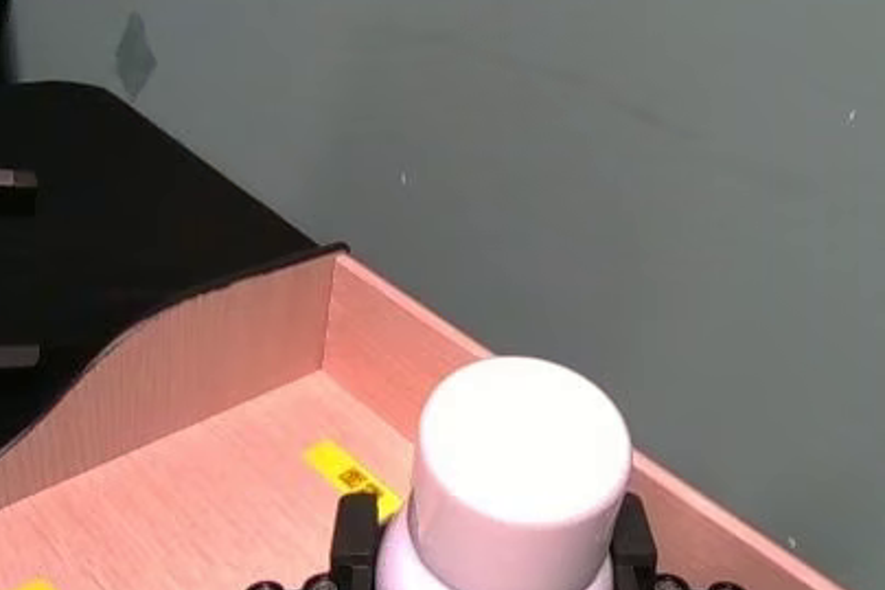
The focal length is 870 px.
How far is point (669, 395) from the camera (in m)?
0.437
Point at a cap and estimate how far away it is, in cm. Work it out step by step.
Position in the image: (522, 468)
Endpoints: (416, 468), (622, 497)
Size in the image = sqrt((622 - 416)^2 + (497 - 468)^2) = 208 px
Real size: about 3.2 cm
Depth = focal length * real size / size in the image = 870 * 3.2 / 208 = 13.4 cm
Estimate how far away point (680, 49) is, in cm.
38.5
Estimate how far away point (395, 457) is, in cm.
31.1
